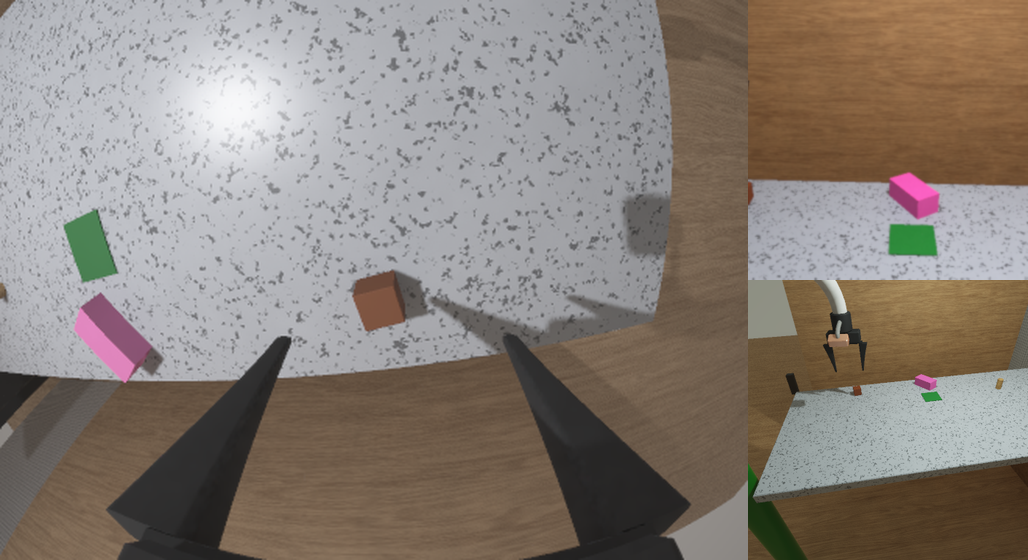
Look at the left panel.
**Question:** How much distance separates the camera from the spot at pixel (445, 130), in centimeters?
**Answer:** 22.3 cm

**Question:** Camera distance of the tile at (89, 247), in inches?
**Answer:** 10.9 in

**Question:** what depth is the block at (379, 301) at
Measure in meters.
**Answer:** 0.246 m

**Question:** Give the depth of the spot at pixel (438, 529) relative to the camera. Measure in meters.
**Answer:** 0.428 m

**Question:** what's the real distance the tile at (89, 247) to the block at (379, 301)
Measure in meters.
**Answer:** 0.313 m

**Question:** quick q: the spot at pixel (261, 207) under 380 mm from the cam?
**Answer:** yes

